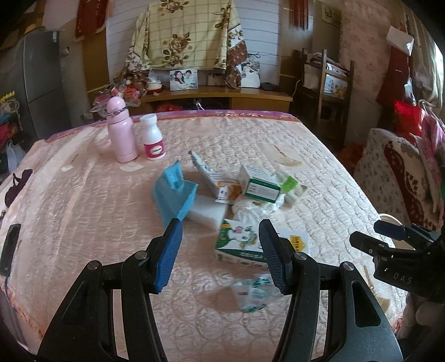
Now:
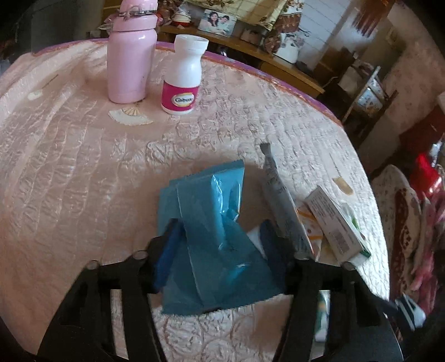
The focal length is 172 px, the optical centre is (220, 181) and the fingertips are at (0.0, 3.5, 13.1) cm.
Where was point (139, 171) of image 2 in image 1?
[139, 188]
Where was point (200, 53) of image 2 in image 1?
[154, 123]
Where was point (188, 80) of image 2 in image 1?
[154, 139]
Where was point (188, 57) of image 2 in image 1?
[149, 127]
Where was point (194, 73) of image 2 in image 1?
[156, 134]
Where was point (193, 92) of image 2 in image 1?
[160, 144]
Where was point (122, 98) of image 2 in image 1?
[125, 159]
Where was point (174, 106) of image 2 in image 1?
[153, 155]
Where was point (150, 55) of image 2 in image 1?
[132, 131]
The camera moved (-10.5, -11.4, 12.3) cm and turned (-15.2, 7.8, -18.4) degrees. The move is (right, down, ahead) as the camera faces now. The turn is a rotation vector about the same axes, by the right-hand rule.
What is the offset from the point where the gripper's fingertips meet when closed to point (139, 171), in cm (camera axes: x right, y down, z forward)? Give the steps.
In image 1: (139, 188)
Lens distortion: small
Corrected for the turn = (139, 188) rotated by (15.2, -7.8, 18.4) degrees = (114, 107)
Shift in y = 107 - 171 = -64 px
Pixels from centre = 107 - 181 = -74 px
Depth = (focal length * move down - pixels from centre * move ahead) / shift = (172 * (-11.4) - (-74) * 12.3) / (-64) = (-1960.8 - (-910.2)) / (-64) = -1050.6 / (-64) = 16.4 cm
Right of the camera: about -8.4 cm
Down from the camera: about -1.0 cm
Offset = (right, down, depth) - fingertips = (-8.4, -1.0, 16.4) - (0.0, 3.5, 13.1) = (-8.4, -4.5, 3.3) cm
Between the fingers? no
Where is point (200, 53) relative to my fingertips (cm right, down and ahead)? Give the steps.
In image 1: (154, 123)
Lens distortion: too large to triangulate
Depth by eye: about 15.8 cm
Right of the camera: about -2.3 cm
Down from the camera: about -14.9 cm
Offset = (right, down, depth) - fingertips = (-2.3, -14.9, 15.8) - (0.0, 3.5, 13.1) = (-2.3, -18.4, 2.7) cm
Between the fingers? no
